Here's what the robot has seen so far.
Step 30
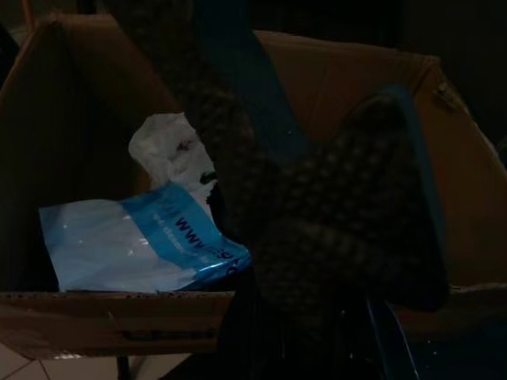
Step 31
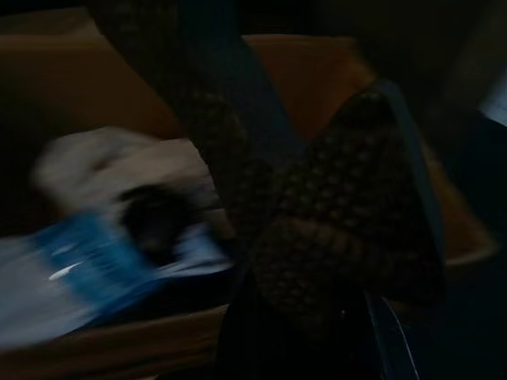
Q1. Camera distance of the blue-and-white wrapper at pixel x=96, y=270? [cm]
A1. 34

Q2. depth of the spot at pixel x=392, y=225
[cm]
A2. 5

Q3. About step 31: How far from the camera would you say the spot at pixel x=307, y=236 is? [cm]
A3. 6

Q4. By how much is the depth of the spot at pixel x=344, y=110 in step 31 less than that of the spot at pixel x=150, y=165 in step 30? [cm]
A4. 37

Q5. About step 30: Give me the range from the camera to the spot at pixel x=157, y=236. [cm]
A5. 36

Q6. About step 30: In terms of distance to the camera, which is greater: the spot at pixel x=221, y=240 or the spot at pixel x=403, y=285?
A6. spot at pixel x=221, y=240

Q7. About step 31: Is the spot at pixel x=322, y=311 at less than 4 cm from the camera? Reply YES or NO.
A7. NO

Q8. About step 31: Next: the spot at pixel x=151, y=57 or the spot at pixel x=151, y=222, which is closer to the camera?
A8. spot at pixel x=151, y=57

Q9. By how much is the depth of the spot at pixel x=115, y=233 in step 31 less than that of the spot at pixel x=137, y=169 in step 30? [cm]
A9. 15

